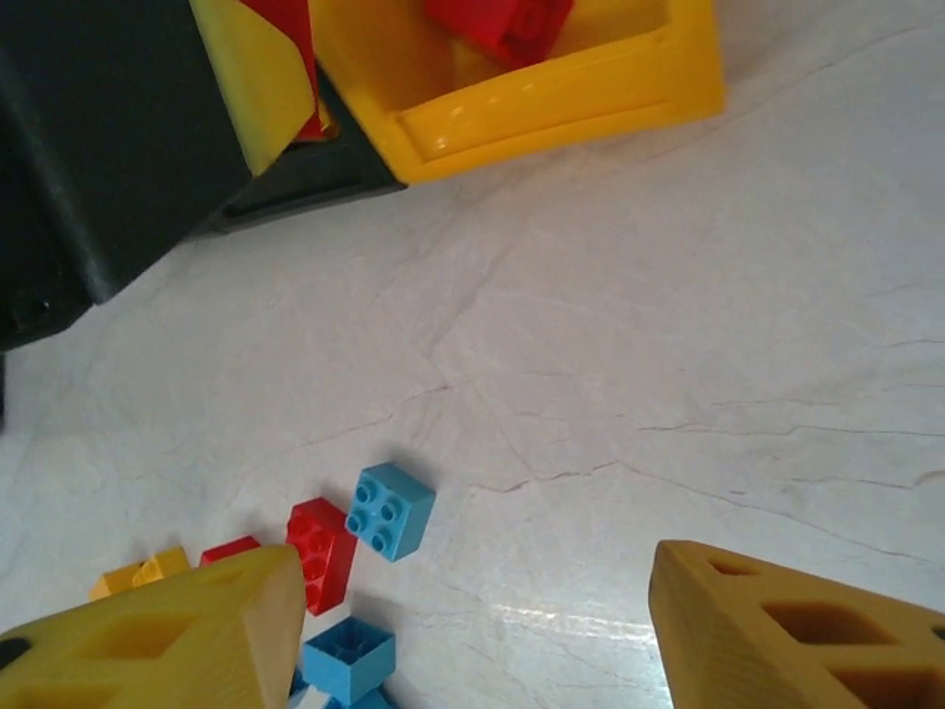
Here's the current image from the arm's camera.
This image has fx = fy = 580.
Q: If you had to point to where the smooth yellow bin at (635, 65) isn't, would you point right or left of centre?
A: left
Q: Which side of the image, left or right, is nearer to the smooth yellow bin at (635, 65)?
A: right
